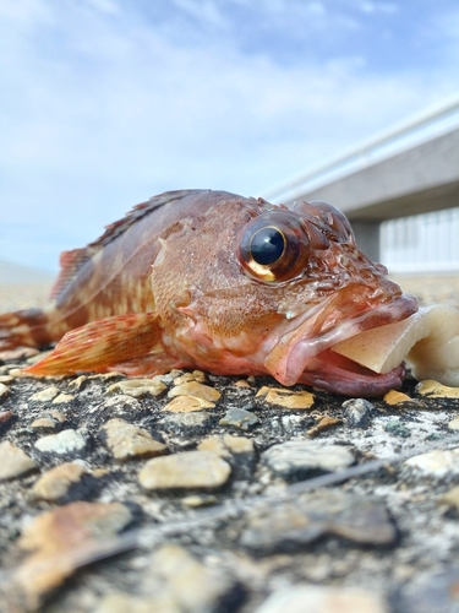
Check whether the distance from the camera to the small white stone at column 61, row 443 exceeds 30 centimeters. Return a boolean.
False
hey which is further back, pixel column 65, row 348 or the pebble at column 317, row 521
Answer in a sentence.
From the camera's viewpoint, the farther of pixel column 65, row 348 and the pebble at column 317, row 521 is pixel column 65, row 348.
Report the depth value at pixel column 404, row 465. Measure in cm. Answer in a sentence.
The distance from the camera to pixel column 404, row 465 is 13.3 centimeters.
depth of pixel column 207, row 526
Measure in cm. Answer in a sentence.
In camera coordinates, pixel column 207, row 526 has a depth of 11.8 centimeters.
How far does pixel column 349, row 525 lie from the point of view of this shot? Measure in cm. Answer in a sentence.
The camera is separated from pixel column 349, row 525 by 11.5 centimeters.
